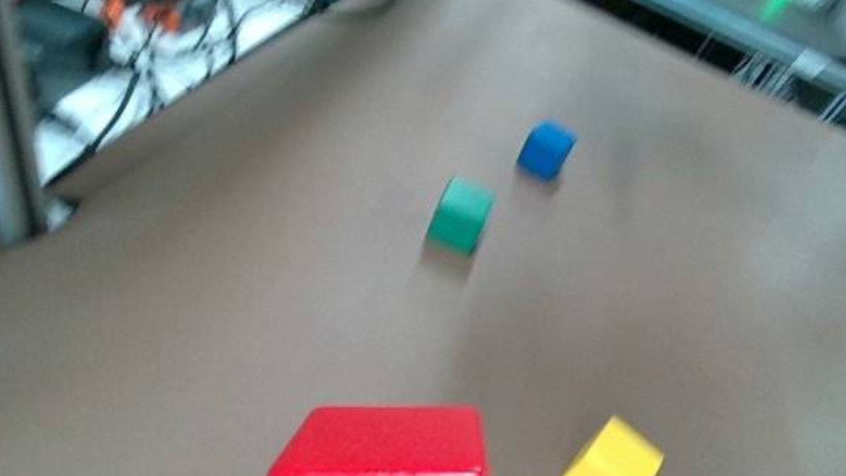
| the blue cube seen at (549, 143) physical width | 5.4 centimeters. |
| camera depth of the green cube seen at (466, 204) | 59.0 centimeters. |
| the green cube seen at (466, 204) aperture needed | 5.0 centimeters. |
